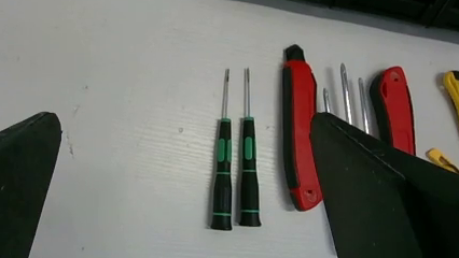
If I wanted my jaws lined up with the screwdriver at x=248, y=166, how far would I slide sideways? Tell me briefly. Around 1.9 inches to the right.
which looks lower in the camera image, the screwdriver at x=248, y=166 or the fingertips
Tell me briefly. In the camera image, the screwdriver at x=248, y=166 appears lower than the fingertips.
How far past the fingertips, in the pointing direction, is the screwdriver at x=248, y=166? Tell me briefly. Approximately 3.7 inches.
